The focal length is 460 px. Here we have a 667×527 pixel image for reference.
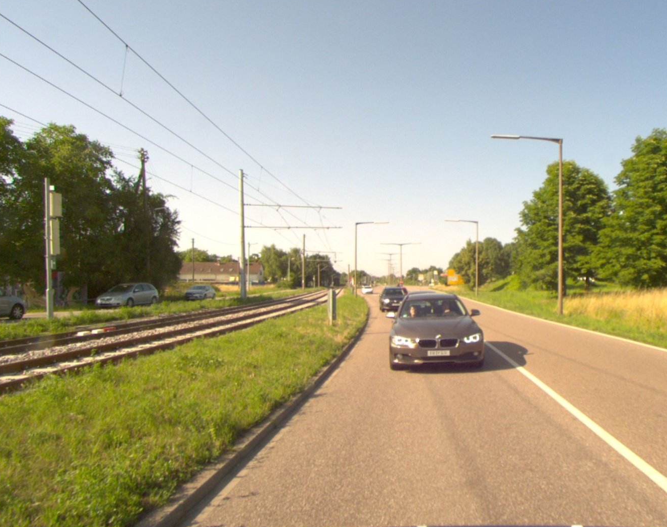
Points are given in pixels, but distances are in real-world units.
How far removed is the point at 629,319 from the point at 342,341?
10.8 m

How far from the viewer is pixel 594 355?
946 cm

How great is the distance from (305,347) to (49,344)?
7.94m

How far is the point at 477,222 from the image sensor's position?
50.3 meters

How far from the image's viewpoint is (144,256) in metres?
37.2

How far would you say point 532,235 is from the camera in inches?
1346

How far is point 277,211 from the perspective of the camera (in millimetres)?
37193

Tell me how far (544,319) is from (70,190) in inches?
1179

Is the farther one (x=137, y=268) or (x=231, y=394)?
(x=137, y=268)

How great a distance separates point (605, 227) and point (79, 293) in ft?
123

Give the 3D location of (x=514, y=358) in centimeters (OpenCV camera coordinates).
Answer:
(418, 217, 977)

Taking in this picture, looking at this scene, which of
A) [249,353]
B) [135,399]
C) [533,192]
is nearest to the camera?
[135,399]

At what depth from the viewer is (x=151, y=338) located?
48.2 ft

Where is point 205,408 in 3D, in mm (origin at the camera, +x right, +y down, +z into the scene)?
(-1447, 1741, 5753)

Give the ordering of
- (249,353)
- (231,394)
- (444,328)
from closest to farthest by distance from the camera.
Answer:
(231,394) < (444,328) < (249,353)

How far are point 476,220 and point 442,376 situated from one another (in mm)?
44965

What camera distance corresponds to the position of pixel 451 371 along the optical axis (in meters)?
8.67

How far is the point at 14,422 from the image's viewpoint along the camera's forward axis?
5038 millimetres

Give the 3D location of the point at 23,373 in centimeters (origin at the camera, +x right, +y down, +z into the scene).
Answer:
(-525, 197, 915)

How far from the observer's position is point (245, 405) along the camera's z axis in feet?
18.8

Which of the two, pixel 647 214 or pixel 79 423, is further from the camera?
pixel 647 214

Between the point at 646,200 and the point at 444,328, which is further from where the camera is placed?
the point at 646,200

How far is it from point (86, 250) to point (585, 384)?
113ft
